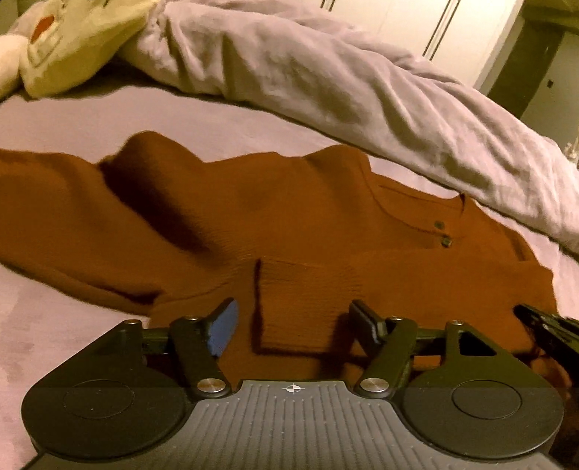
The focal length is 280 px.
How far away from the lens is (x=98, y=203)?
16.8cm

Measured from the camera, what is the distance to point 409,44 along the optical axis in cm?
148.3

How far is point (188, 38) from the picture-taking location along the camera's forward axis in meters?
0.30

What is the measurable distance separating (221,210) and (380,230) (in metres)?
0.14

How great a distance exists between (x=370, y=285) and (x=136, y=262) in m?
0.16

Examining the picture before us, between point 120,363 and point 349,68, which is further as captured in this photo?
point 349,68

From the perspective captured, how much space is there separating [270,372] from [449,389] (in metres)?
0.10

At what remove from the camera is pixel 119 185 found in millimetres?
177

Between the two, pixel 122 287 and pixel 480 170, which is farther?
pixel 480 170

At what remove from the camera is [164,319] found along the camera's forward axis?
0.13m

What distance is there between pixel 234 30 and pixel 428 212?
35.3 cm

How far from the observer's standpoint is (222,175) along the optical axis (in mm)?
219

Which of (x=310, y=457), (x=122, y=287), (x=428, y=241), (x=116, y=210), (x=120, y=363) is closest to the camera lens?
(x=310, y=457)

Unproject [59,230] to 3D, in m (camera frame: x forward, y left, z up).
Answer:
(0.144, 0.163, 0.004)

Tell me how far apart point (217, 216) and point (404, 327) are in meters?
0.14

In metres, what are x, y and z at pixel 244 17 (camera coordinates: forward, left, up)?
(0.313, 0.069, 0.327)

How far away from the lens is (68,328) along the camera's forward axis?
4.49 inches

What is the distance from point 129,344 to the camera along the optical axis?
2.92 inches

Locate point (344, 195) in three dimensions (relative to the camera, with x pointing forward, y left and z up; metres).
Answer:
(0.256, -0.052, 0.037)

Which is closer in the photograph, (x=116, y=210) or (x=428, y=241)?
(x=116, y=210)

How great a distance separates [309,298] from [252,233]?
6.2 centimetres

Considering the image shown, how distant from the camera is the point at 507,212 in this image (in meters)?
0.38

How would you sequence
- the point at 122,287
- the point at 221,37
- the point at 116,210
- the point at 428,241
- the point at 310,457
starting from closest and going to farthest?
1. the point at 310,457
2. the point at 122,287
3. the point at 116,210
4. the point at 428,241
5. the point at 221,37
